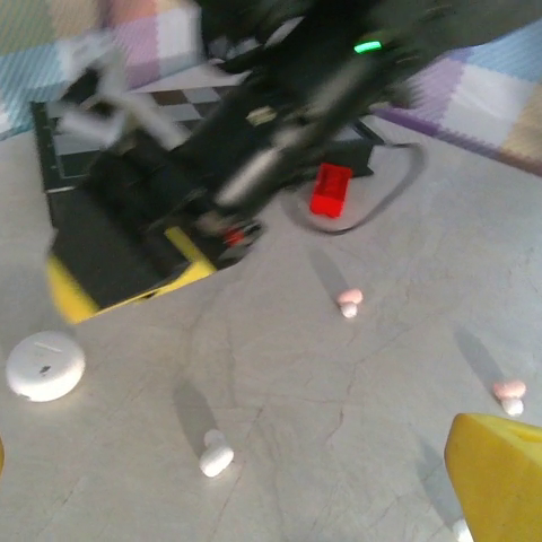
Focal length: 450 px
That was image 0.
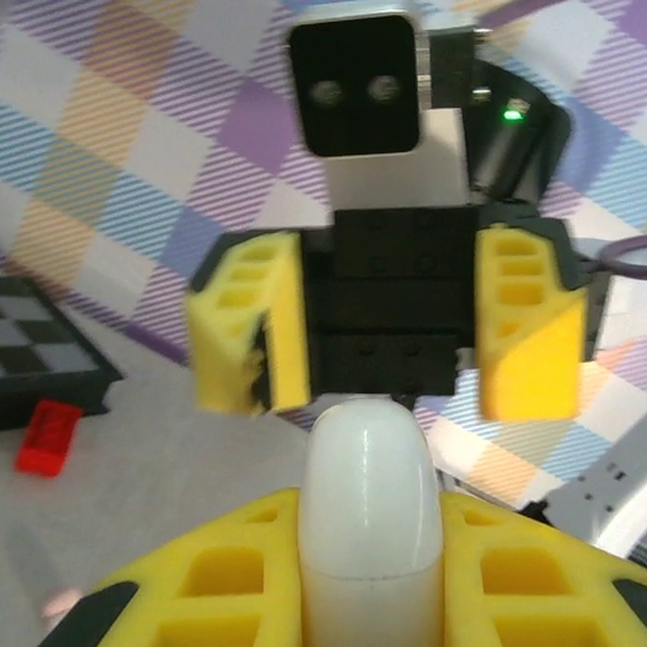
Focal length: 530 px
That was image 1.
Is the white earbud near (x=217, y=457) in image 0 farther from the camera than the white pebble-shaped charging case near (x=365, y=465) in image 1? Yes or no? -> Yes.
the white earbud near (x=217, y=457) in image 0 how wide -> 1.7 cm.
